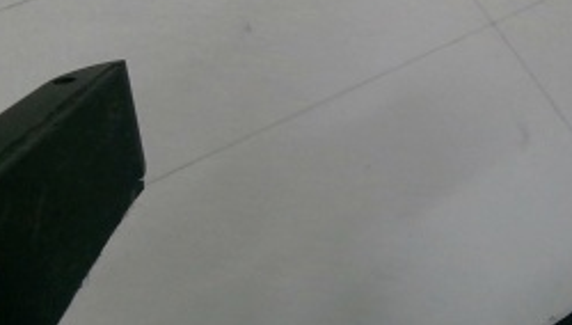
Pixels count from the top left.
How much distance separates the camera from the point at (24, 314)? Tell me briefly. Close to 69mm.
what's the real distance the point at (431, 184) to the point at (168, 307)
Tell me briefly. Looks like 98mm.
distance from the point at (307, 143) to the point at (24, 314)? Tell me briefly. 125mm or so.
